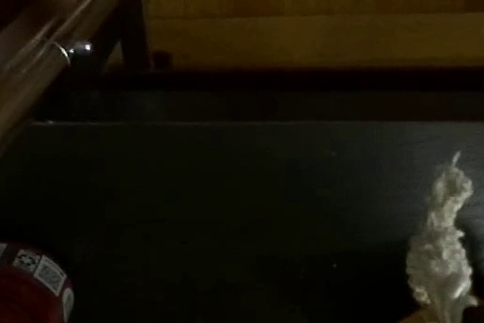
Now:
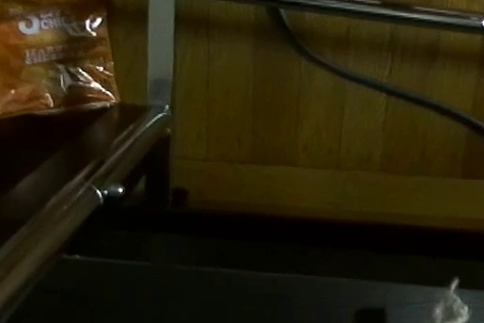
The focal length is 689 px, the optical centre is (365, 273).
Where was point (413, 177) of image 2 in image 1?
[411, 15]
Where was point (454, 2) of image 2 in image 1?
out of view
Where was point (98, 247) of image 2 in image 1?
[72, 111]
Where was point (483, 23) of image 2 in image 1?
out of view
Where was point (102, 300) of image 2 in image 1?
[86, 169]
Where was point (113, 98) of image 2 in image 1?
out of view
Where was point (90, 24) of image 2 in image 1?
out of view
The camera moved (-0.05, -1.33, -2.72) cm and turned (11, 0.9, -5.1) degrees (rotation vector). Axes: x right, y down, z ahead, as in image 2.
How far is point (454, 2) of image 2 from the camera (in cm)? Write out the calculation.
Same point in image 1: out of view, so can't triangulate
Estimated depth: about 76.8 cm
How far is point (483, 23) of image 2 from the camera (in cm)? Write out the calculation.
Same point in image 1: out of view, so can't triangulate
Estimated depth: about 73.7 cm
